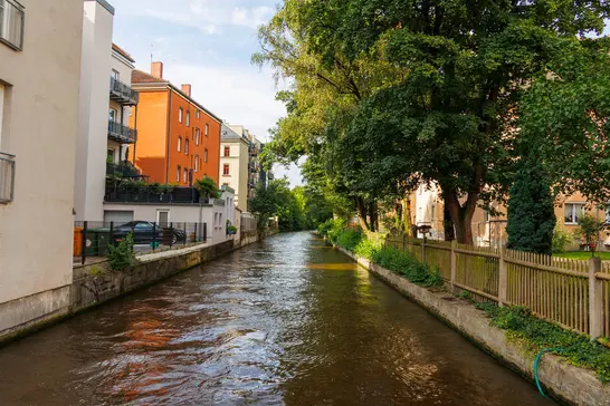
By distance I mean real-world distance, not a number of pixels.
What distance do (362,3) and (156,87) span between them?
96.9ft

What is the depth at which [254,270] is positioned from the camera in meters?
20.5

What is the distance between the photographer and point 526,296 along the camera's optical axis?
7456mm

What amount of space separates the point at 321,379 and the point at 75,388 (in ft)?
10.5

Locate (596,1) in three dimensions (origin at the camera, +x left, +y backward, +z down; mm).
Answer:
(-7674, -11936, -5318)

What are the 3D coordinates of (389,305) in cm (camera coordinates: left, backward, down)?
(-229, -1241, 278)

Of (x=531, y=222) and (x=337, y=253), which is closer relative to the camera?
(x=531, y=222)

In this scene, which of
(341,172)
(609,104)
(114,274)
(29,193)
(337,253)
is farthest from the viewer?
(337,253)

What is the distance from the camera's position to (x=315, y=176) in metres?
32.6

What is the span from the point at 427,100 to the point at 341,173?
7.04 metres

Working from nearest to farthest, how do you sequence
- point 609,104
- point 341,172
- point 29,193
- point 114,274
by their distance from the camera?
point 609,104
point 29,193
point 114,274
point 341,172

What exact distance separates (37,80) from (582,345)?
9728 mm

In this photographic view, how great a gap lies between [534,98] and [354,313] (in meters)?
6.32

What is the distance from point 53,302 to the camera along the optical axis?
901 centimetres

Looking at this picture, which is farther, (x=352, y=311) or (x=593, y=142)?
(x=352, y=311)

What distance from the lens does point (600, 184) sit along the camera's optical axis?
637 cm

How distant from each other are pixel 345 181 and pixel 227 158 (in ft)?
157

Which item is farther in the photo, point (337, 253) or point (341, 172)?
point (337, 253)

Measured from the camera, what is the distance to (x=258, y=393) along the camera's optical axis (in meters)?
5.81

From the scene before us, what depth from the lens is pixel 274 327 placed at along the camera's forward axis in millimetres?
9434

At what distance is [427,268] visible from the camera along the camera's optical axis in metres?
13.2

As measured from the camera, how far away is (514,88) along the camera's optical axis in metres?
12.8

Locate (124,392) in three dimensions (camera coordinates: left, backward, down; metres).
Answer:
(2.26, -5.73, 2.37)
